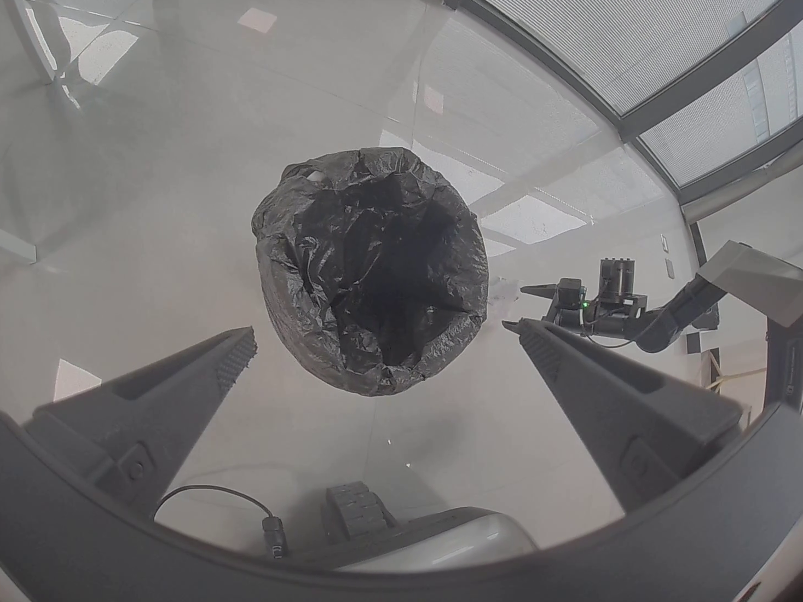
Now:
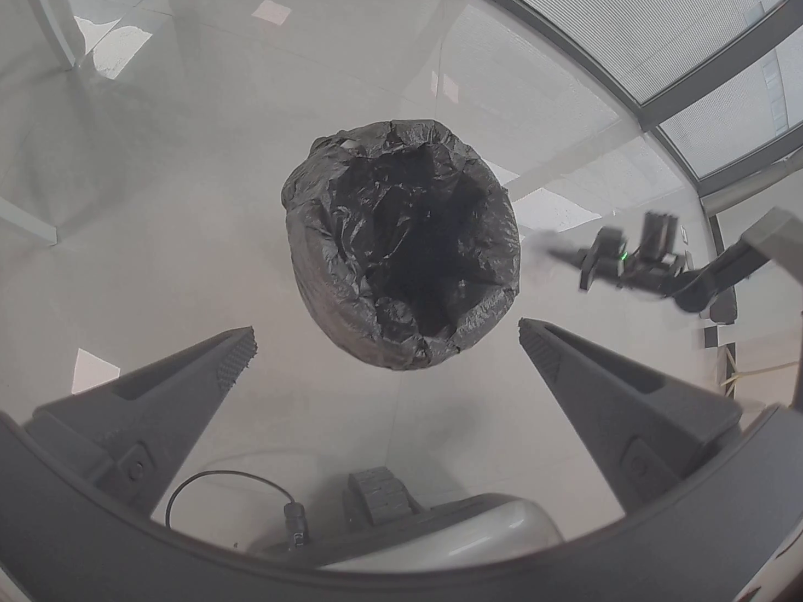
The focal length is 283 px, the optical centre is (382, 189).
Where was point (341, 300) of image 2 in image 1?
[305, 333]
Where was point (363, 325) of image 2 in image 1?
[327, 356]
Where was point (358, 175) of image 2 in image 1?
[326, 205]
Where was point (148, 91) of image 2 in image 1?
[126, 108]
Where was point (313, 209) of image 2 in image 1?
[279, 243]
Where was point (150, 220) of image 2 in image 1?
[127, 239]
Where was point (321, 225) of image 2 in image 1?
[287, 259]
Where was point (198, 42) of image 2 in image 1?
[177, 57]
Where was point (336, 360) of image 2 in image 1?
[313, 378]
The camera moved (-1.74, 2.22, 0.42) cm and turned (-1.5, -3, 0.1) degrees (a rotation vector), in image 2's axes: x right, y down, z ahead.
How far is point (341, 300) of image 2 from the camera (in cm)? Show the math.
Same point in image 1: (305, 333)
Lens distortion: too large to triangulate
Depth ~ 20.1 cm
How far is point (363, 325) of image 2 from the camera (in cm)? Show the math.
Same point in image 1: (327, 356)
Lens distortion: too large to triangulate
Depth ~ 20.1 cm
